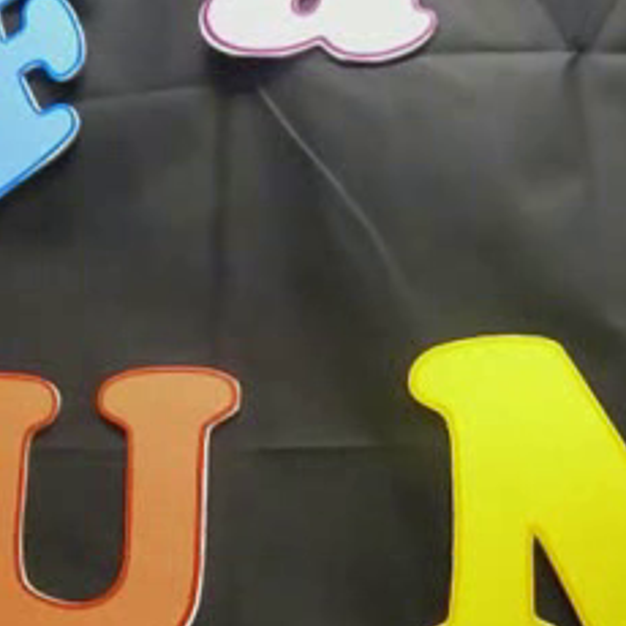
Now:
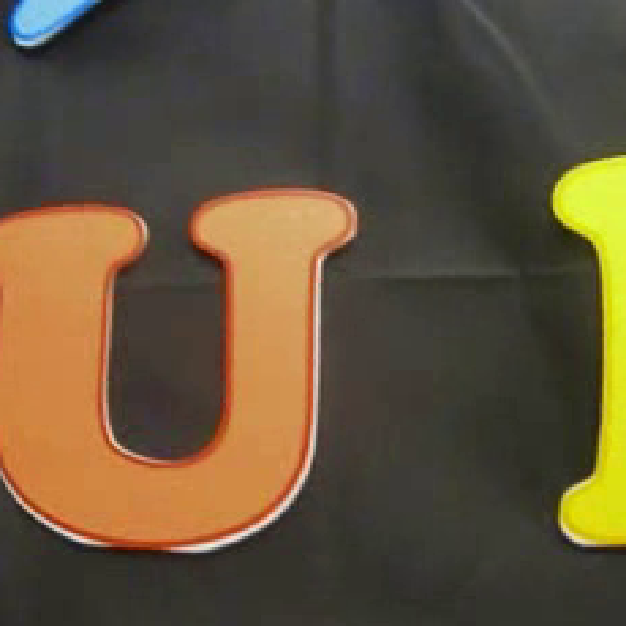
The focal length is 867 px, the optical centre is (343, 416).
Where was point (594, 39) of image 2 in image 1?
[453, 226]
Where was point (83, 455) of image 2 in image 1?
out of view
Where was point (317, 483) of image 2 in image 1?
[203, 624]
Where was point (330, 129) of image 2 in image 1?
[221, 309]
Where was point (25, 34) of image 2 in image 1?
out of view
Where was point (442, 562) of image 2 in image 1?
out of view
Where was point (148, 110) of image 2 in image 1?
[64, 283]
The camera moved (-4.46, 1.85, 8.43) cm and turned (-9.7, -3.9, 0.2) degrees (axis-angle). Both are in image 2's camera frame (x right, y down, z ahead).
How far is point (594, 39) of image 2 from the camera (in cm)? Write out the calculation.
In image 1: (453, 226)
Lens distortion: too large to triangulate
Estimated depth ~ 53.4 cm
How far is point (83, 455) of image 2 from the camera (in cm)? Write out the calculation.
In image 1: out of view, so can't triangulate
Estimated depth ~ 60.9 cm
